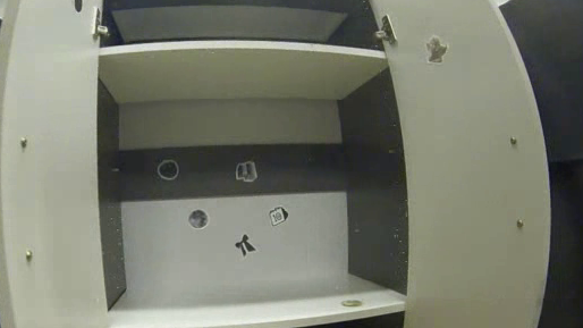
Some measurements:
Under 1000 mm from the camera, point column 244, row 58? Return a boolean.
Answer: true
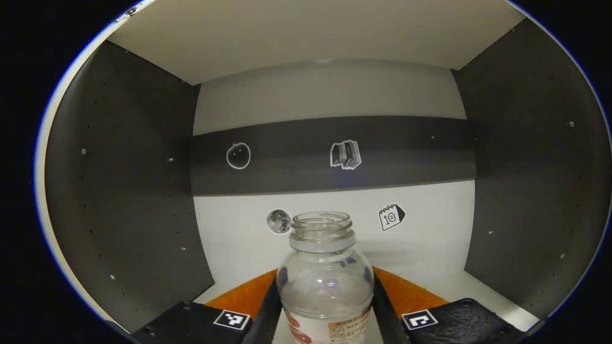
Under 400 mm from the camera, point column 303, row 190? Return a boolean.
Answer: true
